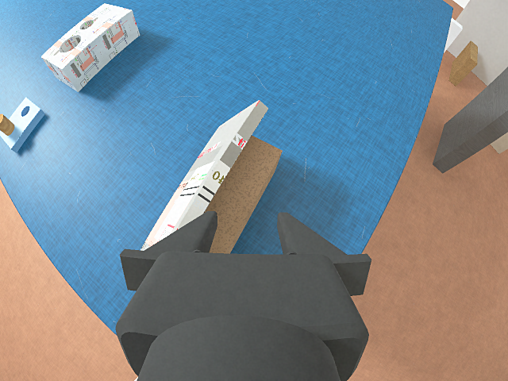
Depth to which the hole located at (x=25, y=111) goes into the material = 8 millimetres
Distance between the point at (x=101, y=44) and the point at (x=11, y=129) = 161 millimetres
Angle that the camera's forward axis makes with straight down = 19°
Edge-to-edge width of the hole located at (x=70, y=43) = 34 millimetres
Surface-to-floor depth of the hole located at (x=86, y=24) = 8 millimetres
